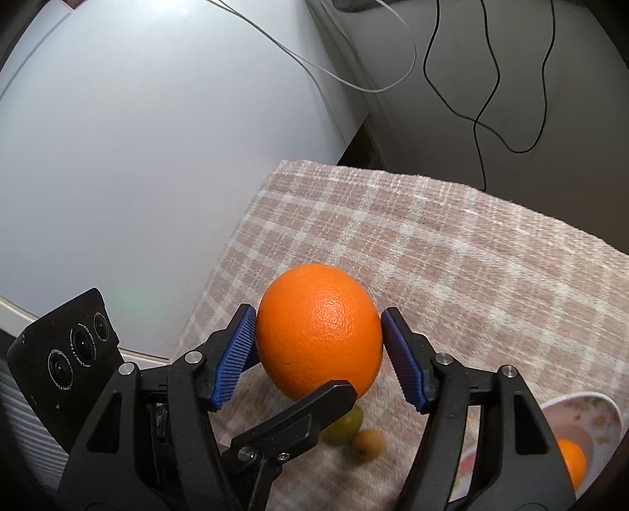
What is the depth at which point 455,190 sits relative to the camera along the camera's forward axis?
0.182 metres

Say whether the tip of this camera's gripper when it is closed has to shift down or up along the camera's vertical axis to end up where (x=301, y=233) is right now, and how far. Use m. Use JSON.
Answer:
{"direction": "up", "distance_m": 0.052}

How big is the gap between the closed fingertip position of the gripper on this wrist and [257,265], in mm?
147

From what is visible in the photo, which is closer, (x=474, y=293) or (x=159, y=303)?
(x=474, y=293)

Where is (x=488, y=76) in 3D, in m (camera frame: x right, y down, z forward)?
(0.259, -0.260, 0.221)

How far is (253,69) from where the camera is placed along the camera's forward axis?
0.860 ft

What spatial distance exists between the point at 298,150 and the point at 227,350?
0.358 meters

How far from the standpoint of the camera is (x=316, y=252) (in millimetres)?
227

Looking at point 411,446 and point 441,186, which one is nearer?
point 411,446

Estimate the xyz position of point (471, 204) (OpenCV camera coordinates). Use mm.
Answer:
(130, -37, 170)

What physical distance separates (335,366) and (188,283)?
0.911 ft

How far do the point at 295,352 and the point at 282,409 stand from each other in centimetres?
13.2

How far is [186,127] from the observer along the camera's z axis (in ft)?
0.759

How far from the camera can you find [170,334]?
290 mm

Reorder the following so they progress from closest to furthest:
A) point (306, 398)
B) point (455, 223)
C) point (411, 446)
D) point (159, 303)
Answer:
point (306, 398) < point (411, 446) < point (455, 223) < point (159, 303)

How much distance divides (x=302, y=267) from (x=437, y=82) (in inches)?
15.57

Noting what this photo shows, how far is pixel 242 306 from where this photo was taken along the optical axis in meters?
0.109

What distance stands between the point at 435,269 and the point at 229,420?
9.38 inches

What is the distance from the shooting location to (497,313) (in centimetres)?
13.0

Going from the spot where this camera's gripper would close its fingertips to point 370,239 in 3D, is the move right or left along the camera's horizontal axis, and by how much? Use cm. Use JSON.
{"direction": "right", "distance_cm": 4.6}

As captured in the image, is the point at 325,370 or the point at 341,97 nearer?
the point at 325,370

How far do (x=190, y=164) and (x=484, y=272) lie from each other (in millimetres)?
319

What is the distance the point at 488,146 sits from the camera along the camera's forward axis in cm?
33.9

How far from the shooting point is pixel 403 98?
1.233 ft

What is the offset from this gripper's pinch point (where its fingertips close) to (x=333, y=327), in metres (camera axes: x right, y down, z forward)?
(0.005, -0.006, -0.040)

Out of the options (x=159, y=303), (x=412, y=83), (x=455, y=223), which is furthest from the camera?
(x=412, y=83)

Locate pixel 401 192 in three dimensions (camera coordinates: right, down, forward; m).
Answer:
(0.078, -0.051, 0.208)
